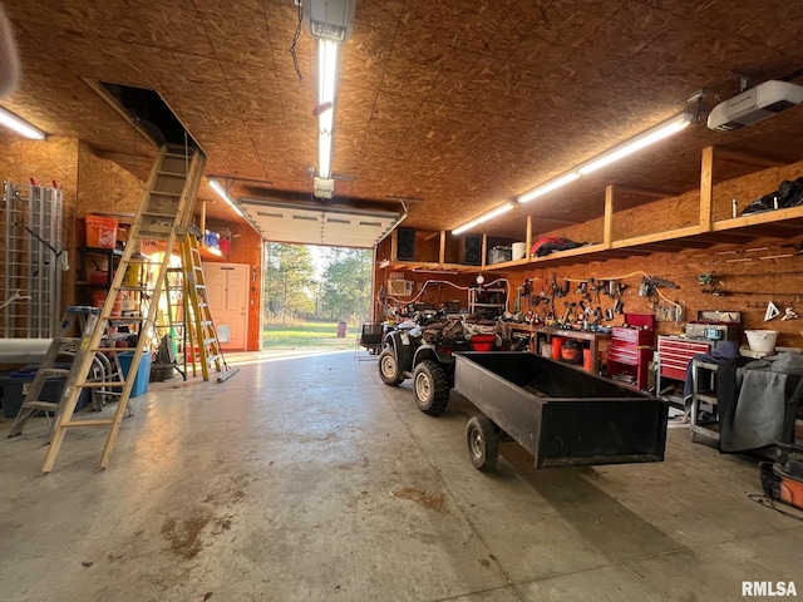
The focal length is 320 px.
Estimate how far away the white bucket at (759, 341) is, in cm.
343.0
